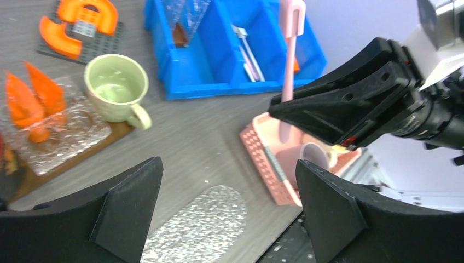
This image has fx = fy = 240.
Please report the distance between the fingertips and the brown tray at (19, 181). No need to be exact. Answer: 13 inches.
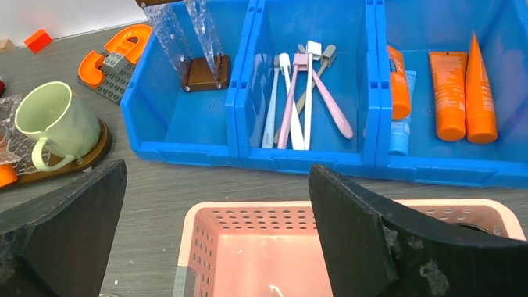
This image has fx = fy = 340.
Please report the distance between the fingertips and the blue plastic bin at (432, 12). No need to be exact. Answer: 17 inches.
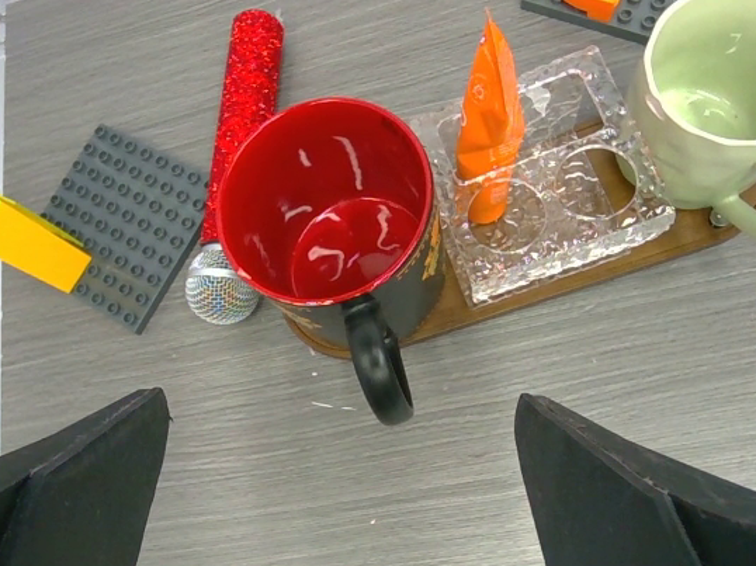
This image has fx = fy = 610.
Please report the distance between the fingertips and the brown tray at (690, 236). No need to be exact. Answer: 12 inches.
